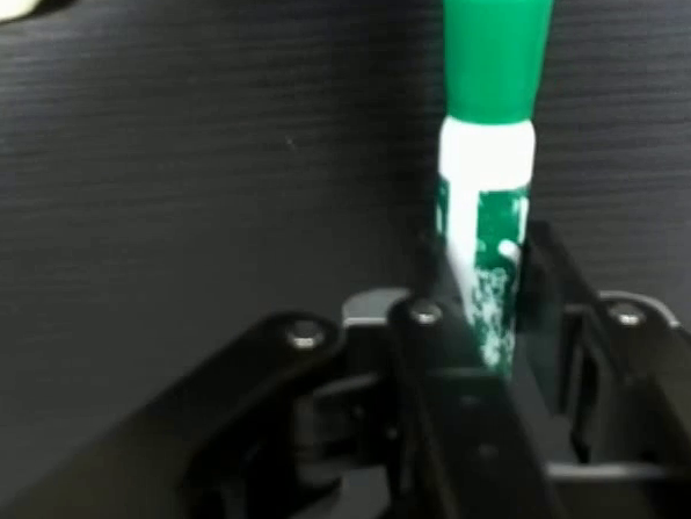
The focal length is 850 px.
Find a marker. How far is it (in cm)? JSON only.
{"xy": [495, 5], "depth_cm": 13.1}
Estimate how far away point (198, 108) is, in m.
0.178
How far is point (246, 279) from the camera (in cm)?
19.2
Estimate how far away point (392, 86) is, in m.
0.176
